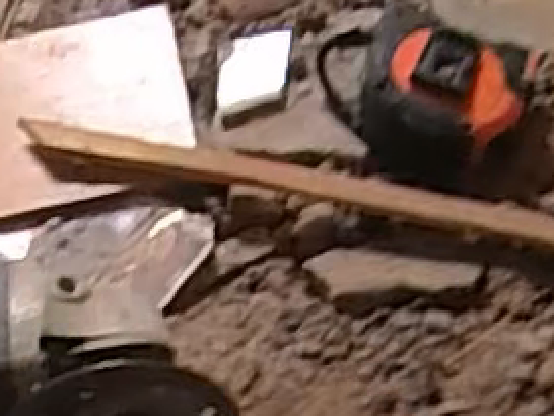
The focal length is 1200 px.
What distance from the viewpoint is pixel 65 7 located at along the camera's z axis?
2.363 feet

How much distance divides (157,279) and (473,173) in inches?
7.08

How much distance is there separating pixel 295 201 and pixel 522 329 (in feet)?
0.428

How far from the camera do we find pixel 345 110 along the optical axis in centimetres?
67.4

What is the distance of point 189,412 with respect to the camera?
502 mm

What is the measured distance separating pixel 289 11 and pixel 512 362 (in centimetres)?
25.6

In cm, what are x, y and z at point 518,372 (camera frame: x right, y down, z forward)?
(11.4, 7.7, 57.4)

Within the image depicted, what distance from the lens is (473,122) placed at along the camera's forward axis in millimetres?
616

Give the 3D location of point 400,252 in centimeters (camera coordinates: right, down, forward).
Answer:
(6.3, 2.2, 61.2)

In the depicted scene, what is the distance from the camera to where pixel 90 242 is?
0.618 meters

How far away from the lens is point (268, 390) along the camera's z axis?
1.887ft

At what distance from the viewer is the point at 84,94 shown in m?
0.661

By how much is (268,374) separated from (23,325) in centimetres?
12.8

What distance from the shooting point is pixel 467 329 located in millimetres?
593

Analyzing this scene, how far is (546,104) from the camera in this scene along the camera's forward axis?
26.50 inches

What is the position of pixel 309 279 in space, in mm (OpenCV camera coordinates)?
(16, 36, 609)

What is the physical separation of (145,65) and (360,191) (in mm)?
145
